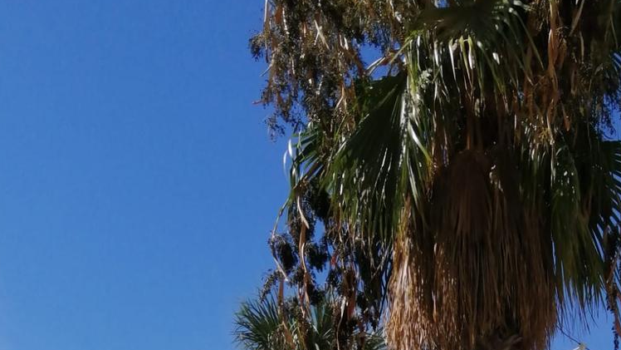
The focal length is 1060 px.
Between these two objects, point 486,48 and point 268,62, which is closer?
point 486,48

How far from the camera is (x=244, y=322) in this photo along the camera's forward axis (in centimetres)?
1470

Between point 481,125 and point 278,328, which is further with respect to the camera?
point 278,328

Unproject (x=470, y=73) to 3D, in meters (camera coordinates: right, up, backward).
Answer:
(1.17, 0.74, -7.71)

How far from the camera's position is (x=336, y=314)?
30.6ft

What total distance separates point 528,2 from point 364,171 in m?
1.81

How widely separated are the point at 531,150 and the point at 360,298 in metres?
2.10

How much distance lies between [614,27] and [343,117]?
2503 mm

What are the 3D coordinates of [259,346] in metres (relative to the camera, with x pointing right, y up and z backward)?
(-0.69, -2.33, -14.50)

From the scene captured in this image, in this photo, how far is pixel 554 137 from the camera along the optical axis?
7.95 metres

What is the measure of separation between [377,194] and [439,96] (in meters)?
0.90

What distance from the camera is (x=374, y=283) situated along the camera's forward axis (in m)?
9.03

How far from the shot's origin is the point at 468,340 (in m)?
7.99

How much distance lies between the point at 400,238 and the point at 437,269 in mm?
390

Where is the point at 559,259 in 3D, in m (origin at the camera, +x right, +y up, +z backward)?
(1.89, -0.65, -7.96)

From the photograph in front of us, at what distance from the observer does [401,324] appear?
26.7 ft

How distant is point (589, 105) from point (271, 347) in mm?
7491

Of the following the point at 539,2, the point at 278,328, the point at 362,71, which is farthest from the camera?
the point at 278,328

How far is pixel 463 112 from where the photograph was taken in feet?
28.1

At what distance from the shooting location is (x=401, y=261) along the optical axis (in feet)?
27.0

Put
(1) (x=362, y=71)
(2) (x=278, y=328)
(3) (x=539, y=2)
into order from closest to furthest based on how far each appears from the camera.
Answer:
1. (3) (x=539, y=2)
2. (1) (x=362, y=71)
3. (2) (x=278, y=328)

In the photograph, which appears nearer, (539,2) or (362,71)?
(539,2)

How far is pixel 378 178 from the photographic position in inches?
324
